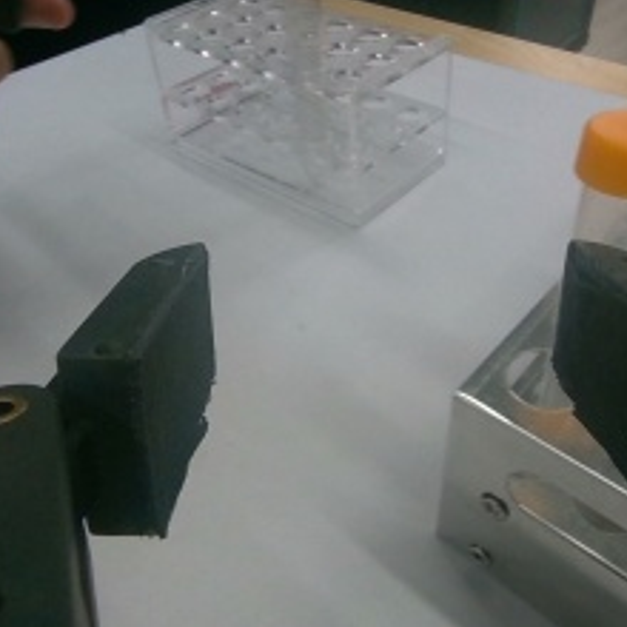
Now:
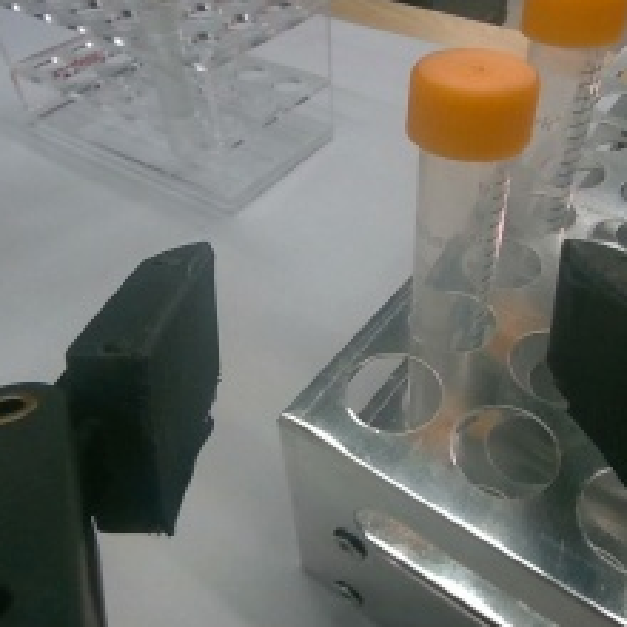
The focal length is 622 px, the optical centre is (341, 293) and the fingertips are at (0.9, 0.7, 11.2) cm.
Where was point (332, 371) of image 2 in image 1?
[493, 360]
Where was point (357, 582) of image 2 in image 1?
[491, 543]
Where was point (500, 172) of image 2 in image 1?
out of view
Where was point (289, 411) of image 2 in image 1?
[461, 390]
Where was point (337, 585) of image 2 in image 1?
[471, 547]
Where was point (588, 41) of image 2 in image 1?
out of view
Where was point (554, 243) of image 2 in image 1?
out of view
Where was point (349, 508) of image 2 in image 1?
[502, 473]
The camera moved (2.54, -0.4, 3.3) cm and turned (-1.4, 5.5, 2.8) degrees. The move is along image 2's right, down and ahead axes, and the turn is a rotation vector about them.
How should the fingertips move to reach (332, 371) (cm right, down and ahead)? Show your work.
Same point in image 1: (493, 360)
Lens distortion: small
Without the rotation = (493, 360) rotated by (1.4, -5.5, -2.8) degrees = (433, 338)
Disparity in x = 433 - 332 = 101 px
Pixels from centre = 433 - 341 = 92 px
Depth = (focal length · move right - pixels from centre · move ahead) / disparity = (622 · 2.54 - 92 · 3.3) / 101 = (1579.88 - 303.6) / 101 = 1276.28 / 101 = 12.6 cm
Right of the camera = (x - centre x) · depth / focal length = (332 - 341) · 12.6 / 622 = -0.2 cm
Down from the camera = (y - centre y) · depth / focal length = (371 - 293) · 12.6 / 622 = 1.6 cm
Offset = (right, down, depth) - fingertips = (-0.2, 1.6, 12.6) - (0.9, 0.7, 11.2) = (-1.1, 0.9, 1.4) cm
If I closed now, would that point be between the fingertips? maybe
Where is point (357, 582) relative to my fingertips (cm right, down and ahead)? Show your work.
Same point in image 1: (491, 543)
Lens distortion: small
Without the rotation = (491, 543) rotated by (1.4, -5.5, -2.8) degrees = (439, 515)
Disparity in x = 439 - 357 = 82 px
Pixels from centre = 439 - 341 = 98 px
Depth = (focal length · move right - pixels from centre · move ahead) / disparity = (622 · 2.54 - 98 · 3.3) / 82 = (1579.88 - 323.4) / 82 = 1256.48 / 82 = 15.3 cm
Right of the camera = (x - centre x) · depth / focal length = (357 - 341) · 15.3 / 622 = 0.4 cm
Down from the camera = (y - centre y) · depth / focal length = (582 - 293) · 15.3 / 622 = 7.1 cm
Offset = (right, down, depth) - fingertips = (0.4, 7.1, 15.3) - (0.9, 0.7, 11.2) = (-0.5, 6.4, 4.1) cm
If I closed now, would that point be between the fingertips? no
